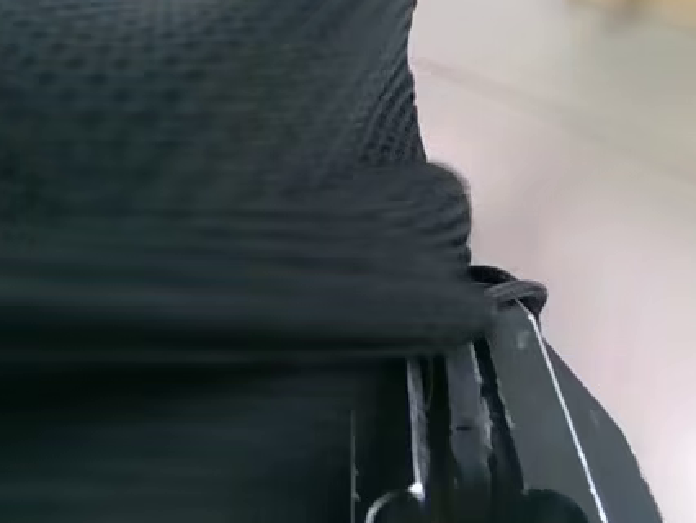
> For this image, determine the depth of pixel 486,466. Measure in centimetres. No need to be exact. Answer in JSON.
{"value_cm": 6}
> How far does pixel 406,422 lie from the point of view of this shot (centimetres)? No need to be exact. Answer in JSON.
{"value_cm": 6}
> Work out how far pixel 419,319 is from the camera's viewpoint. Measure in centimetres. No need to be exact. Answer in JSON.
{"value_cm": 7}
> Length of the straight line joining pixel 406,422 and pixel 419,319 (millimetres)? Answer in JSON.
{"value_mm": 11}
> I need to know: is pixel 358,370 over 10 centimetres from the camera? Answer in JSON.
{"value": false}
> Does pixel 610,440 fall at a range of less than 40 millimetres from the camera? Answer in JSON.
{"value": false}
